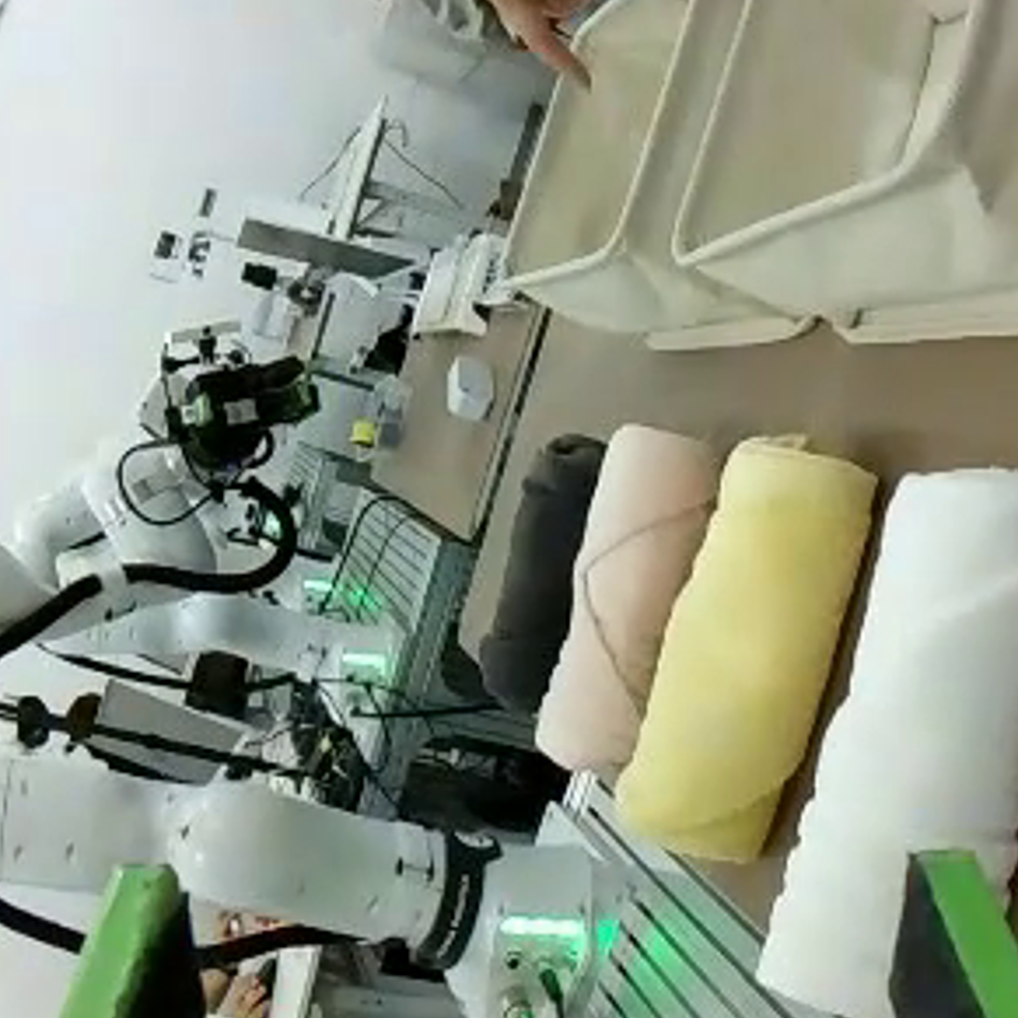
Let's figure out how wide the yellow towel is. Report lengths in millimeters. 86 millimeters
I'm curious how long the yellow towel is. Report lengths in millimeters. 207 millimeters
